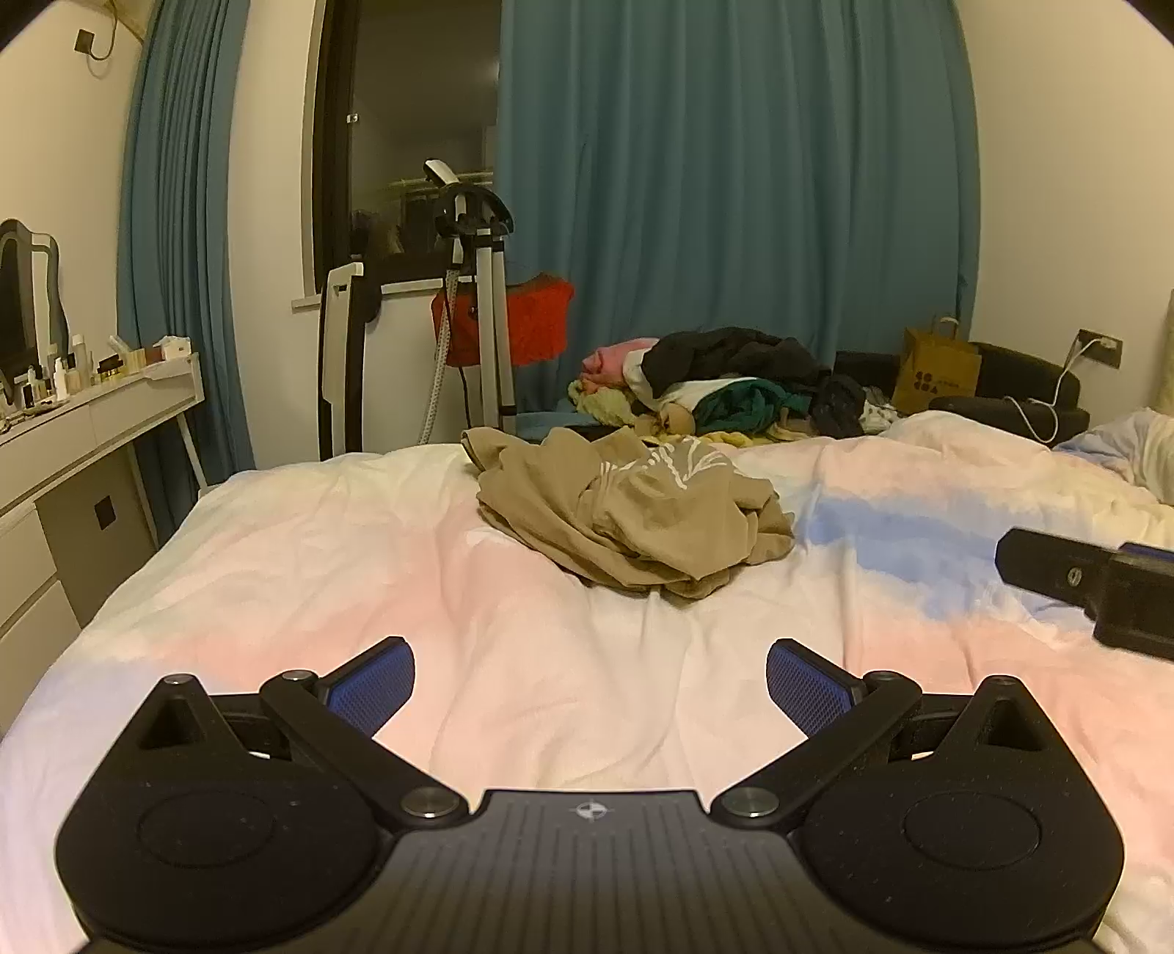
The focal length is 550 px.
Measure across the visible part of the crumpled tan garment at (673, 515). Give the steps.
Real span ~ 29.6 cm
Opposite edges: (478, 490), (792, 531)
Apparent span = sqrt((792 - 478)**2 + (531 - 490)**2) = 317 px
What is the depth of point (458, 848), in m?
0.05
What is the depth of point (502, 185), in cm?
132.3
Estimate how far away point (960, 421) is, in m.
0.72
